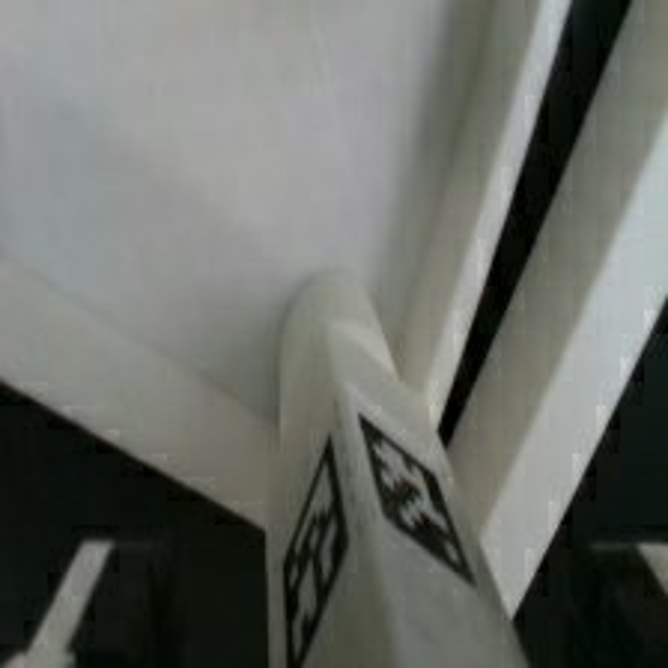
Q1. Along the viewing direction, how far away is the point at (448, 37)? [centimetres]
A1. Around 13.4 cm.

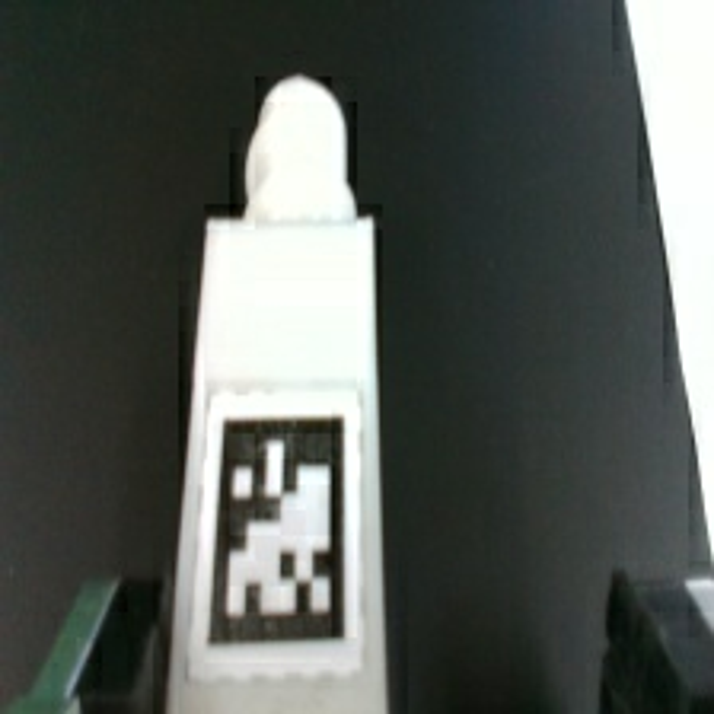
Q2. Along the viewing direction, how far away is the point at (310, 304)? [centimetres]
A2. Around 8.8 cm.

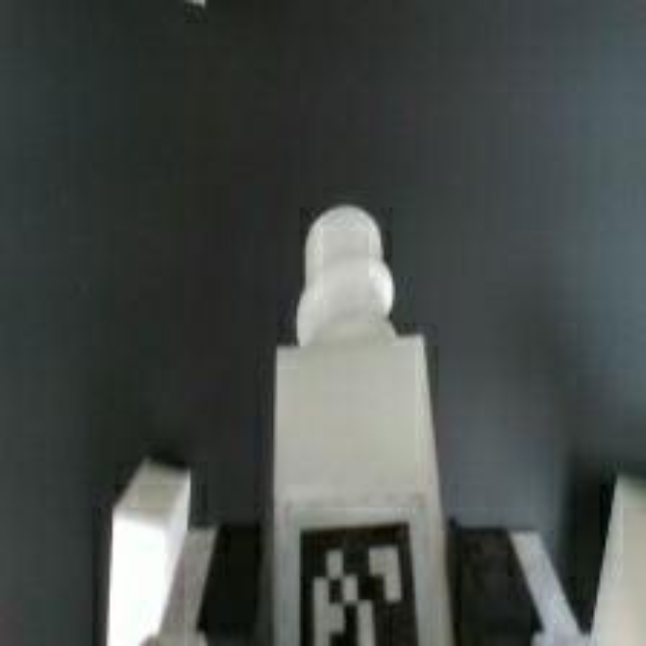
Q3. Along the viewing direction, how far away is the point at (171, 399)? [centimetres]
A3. Around 20.0 cm.

